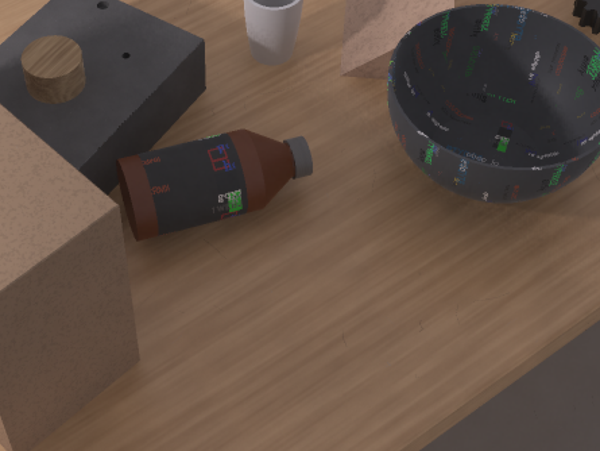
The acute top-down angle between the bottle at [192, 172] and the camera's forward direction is 66 deg.
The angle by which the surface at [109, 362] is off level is 90 deg.
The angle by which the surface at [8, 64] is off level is 0 deg.
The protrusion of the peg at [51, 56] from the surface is 27 mm.
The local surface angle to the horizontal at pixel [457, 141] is 0 deg.
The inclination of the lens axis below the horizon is 53 deg.
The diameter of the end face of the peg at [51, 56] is 45 mm.
